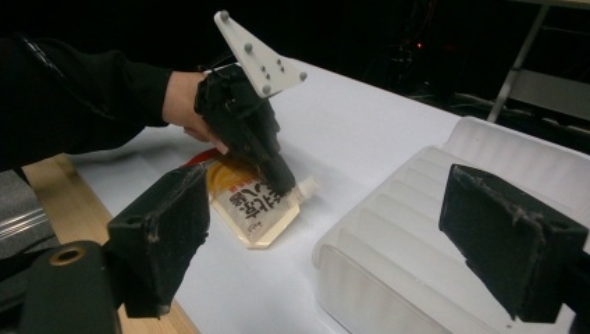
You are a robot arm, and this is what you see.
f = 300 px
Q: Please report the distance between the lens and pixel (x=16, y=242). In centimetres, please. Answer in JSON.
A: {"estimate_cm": 104.6}
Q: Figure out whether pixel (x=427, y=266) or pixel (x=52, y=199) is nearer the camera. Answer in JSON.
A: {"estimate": "pixel (x=427, y=266)"}
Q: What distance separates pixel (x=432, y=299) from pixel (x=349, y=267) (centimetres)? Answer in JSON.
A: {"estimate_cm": 6.3}
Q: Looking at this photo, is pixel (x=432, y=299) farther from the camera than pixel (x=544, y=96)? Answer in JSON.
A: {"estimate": false}
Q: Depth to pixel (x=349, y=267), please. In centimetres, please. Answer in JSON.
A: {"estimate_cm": 17.3}
